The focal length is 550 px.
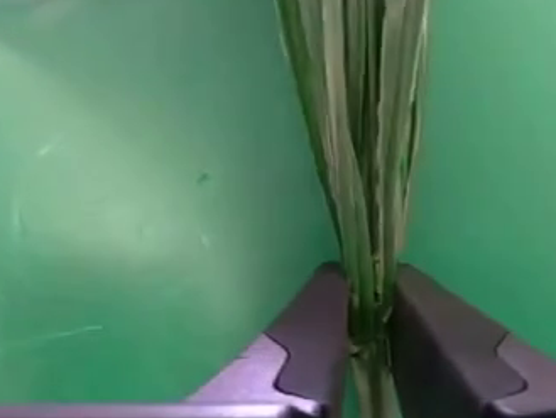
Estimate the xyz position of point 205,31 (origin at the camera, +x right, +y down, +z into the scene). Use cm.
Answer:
(-1.6, -4.0, 12.3)

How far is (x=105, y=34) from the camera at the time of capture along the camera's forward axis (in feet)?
0.41

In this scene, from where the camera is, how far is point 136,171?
12.2 centimetres

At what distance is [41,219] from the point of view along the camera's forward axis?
122 mm

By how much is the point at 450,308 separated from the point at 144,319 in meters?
0.07

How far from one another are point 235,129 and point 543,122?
0.07 metres

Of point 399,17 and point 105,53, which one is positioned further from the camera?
point 105,53

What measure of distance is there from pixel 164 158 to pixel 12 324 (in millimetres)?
47

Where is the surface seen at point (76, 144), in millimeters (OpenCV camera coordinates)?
(-43, -14, 123)

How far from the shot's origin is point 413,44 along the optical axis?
4.10 inches

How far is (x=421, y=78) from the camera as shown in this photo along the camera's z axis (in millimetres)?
113

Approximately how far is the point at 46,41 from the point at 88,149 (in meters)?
0.03

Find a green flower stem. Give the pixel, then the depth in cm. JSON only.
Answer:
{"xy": [362, 100], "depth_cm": 10.5}

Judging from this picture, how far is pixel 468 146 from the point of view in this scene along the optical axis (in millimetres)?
118

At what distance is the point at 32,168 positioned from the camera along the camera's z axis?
0.12 metres

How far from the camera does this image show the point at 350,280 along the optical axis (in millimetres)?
103
